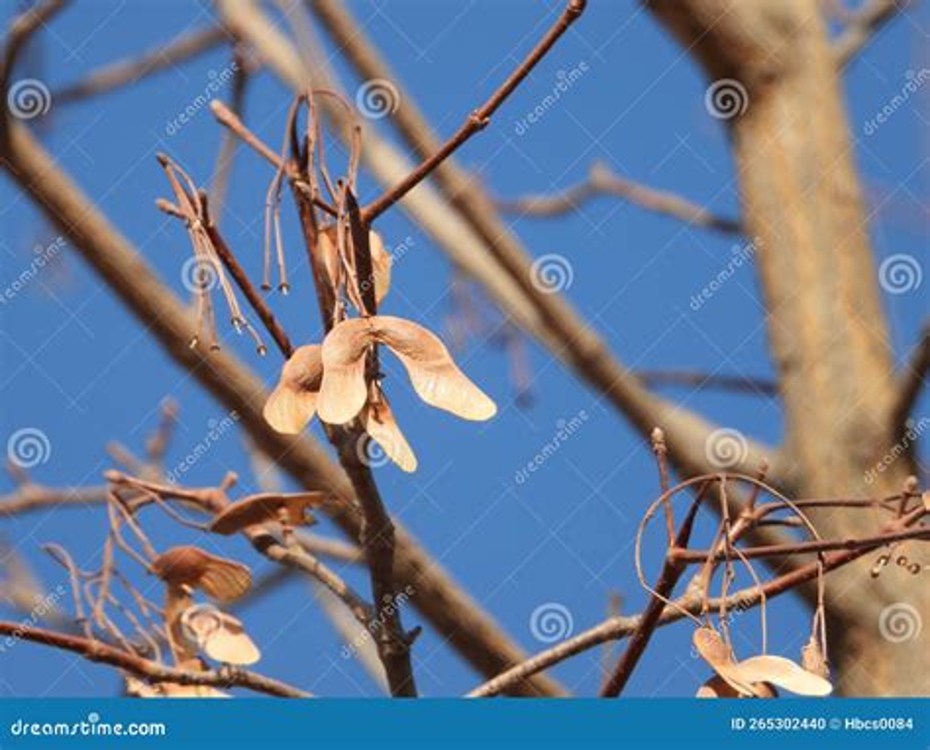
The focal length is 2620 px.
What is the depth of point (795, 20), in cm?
91.0
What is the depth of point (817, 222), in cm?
90.2
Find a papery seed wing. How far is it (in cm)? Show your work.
Pixel: (434, 370)
Endpoints: (377, 317), (487, 419)
Apparent size = sqrt((487 - 377)**2 + (419 - 317)**2) = 150 px
True size ~ 3.5 cm
Distance = focal length * true size / apparent size = 2620 * 3.5 / 150 = 61.1 cm
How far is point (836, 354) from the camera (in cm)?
88.4
